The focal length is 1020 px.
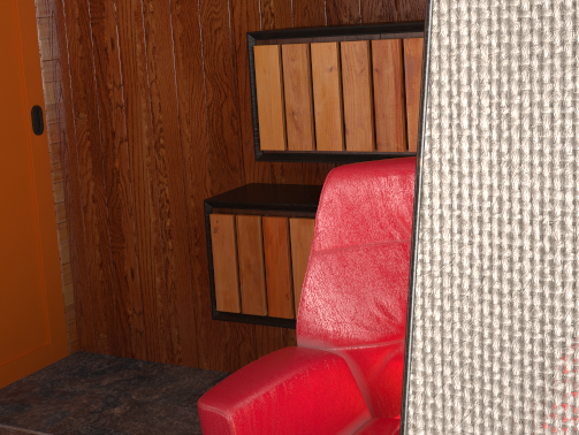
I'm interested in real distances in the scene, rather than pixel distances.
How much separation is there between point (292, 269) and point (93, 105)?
1123 millimetres

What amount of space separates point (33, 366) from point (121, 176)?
0.77m

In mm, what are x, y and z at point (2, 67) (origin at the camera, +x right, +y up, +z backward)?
(-1018, 533, -3561)

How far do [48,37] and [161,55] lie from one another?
52 centimetres

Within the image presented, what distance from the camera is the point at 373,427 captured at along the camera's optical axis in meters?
1.97

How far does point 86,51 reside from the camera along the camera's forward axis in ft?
12.0

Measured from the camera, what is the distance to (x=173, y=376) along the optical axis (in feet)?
12.0

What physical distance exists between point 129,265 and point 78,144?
49 centimetres

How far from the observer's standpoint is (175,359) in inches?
148

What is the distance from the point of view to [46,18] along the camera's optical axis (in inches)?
147

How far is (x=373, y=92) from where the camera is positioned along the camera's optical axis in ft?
9.36

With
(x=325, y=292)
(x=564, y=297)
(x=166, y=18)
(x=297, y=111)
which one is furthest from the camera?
(x=166, y=18)

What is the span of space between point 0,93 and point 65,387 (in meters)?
1.06

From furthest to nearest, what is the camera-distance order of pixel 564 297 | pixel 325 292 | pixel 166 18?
pixel 166 18
pixel 325 292
pixel 564 297

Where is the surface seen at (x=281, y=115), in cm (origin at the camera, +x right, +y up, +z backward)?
(-2, 30, -298)

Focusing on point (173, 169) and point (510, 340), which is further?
point (173, 169)

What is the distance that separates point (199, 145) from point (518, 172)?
326 centimetres

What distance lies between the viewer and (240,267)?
3159mm

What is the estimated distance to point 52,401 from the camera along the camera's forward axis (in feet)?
11.4

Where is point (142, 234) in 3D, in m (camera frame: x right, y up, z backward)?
(-0.54, -0.06, -3.72)

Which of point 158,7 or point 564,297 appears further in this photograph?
point 158,7

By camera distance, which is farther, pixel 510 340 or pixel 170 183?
pixel 170 183

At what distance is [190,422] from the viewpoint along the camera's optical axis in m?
3.24
